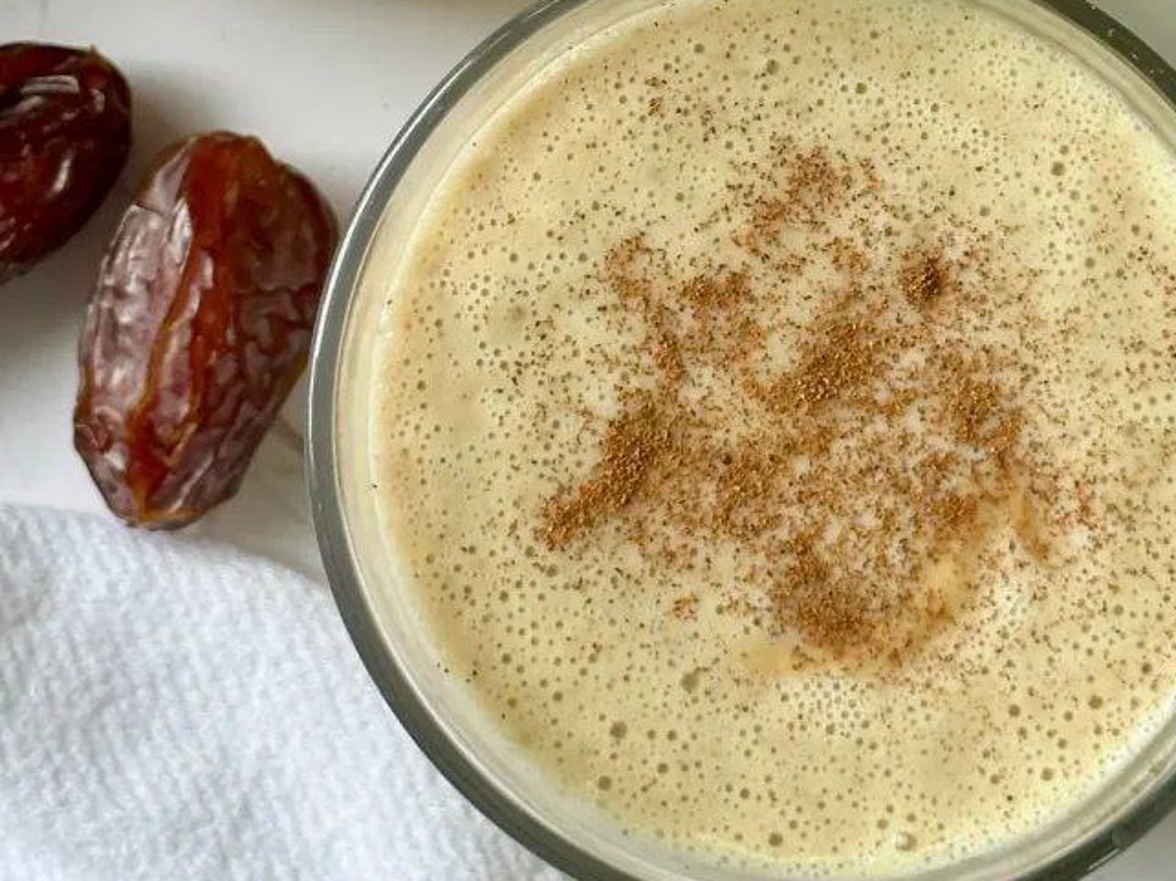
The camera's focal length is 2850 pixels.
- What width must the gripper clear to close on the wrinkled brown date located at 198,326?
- 0.021 metres
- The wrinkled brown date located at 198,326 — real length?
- 0.038 metres
